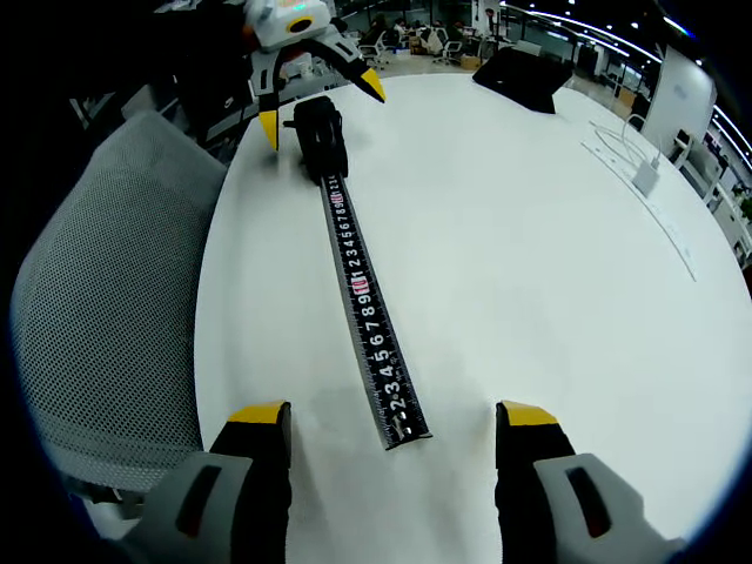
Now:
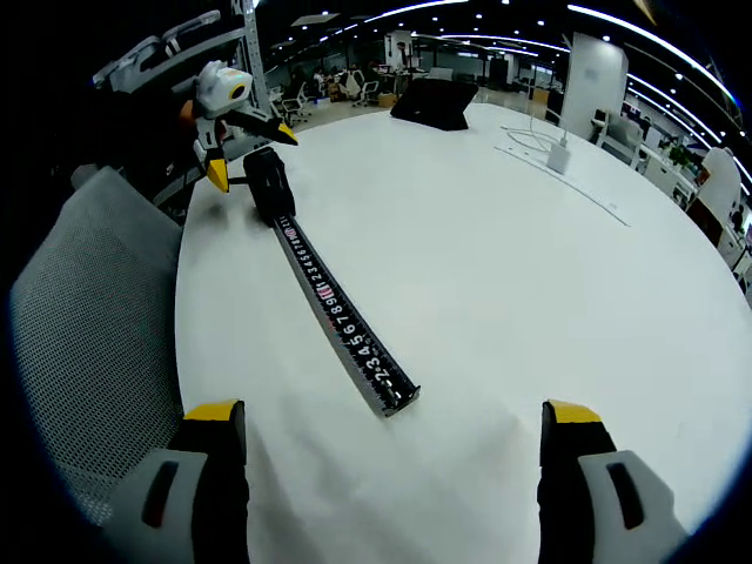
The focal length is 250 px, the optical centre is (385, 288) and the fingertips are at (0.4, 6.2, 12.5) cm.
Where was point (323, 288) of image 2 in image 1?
[359, 280]
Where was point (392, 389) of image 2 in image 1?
[404, 424]
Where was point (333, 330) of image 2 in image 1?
[358, 336]
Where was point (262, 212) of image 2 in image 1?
[310, 169]
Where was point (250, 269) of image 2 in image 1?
[286, 235]
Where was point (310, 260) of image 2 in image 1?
[352, 239]
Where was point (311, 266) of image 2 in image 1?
[352, 247]
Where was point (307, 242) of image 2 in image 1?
[352, 215]
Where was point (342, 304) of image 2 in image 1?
[375, 306]
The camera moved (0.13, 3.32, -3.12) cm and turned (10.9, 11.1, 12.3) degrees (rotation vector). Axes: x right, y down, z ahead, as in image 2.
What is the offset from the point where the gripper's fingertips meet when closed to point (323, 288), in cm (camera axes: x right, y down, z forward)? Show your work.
Match in image 1: (359, 280)
Lens distortion: small
With the camera's turn undone = (359, 280) rotated by (-10.9, -11.1, -12.3) degrees = (312, 340)
Disparity in y = 340 − 288 = 52 px
Pixels from centre = 340 − 288 = 52 px
Depth = (focal length × move down − pixels from centre × move ahead) ÷ disparity = (250 × 3.32 − 52 × (-3.12)) ÷ 52 = (830 − (-162.24)) ÷ 52 = 992.24 ÷ 52 = 19.1 cm
Right of the camera = (x − centre x) × depth ÷ focal length = (323 − 385) × 19.1 ÷ 250 = -4.7 cm
Down from the camera = (y − centre y) × depth ÷ focal length = (288 − 288) × 19.1 ÷ 250 = 0.0 cm
From the fingertips = (right, down, depth) − fingertips = (-4.7, 0.0, 19.1) − (0.4, 6.2, 12.5) = (-5.1, -6.2, 6.6) cm
Between the fingers? no
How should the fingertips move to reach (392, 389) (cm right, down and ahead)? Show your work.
Match in image 1: (404, 424)
Lens distortion: too large to triangulate
Depth ≈ 13.5 cm
Right of the camera ≈ 0.4 cm
Down from the camera ≈ 5.8 cm
From the fingertips = (right, down, depth) − fingertips = (0.4, 5.8, 13.5) − (0.4, 6.2, 12.5) = (0.0, -0.4, 1.0) cm
Between the fingers? maybe
